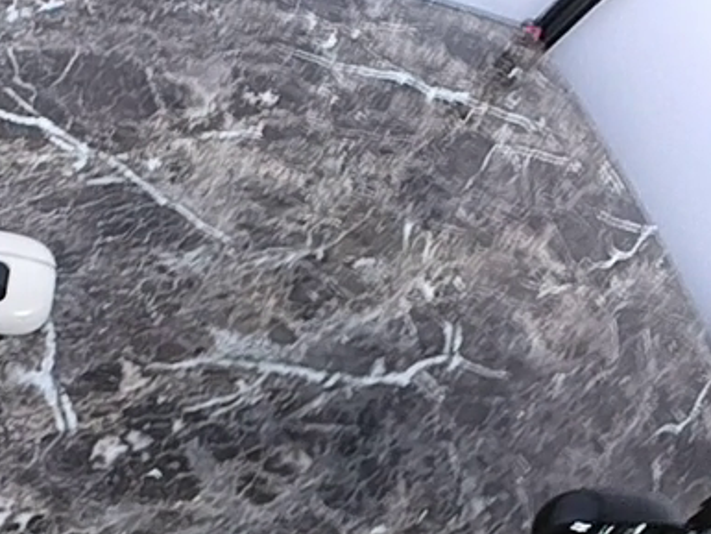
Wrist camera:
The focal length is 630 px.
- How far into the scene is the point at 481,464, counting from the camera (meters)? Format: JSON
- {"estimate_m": 0.352}
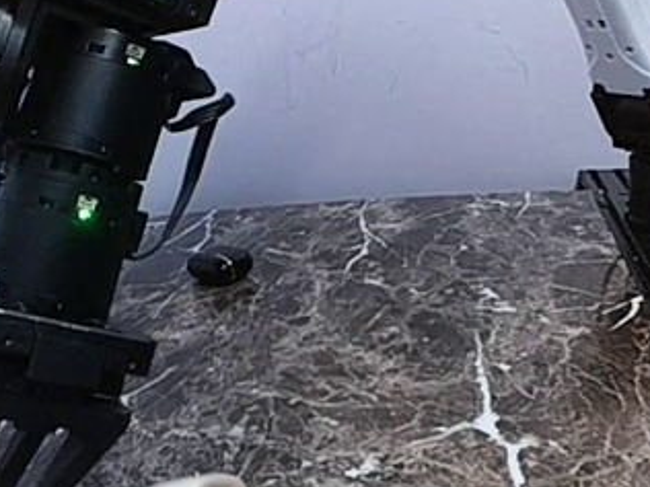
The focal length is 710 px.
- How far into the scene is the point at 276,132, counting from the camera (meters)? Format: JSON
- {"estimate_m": 0.832}
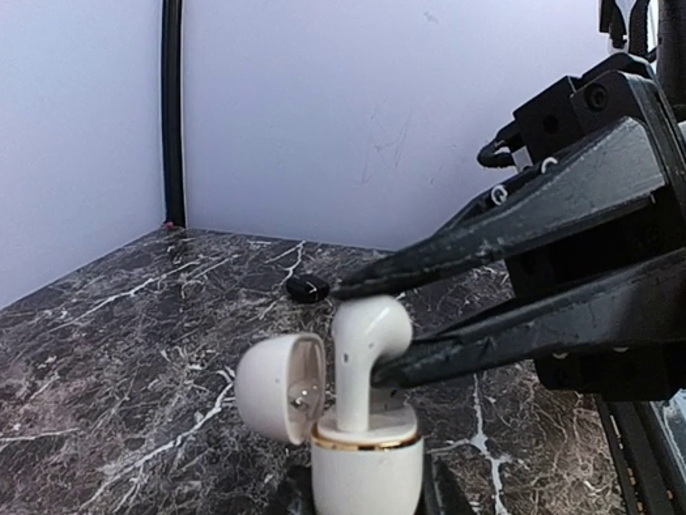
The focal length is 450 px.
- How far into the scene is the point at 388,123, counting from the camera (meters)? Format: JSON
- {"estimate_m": 0.738}
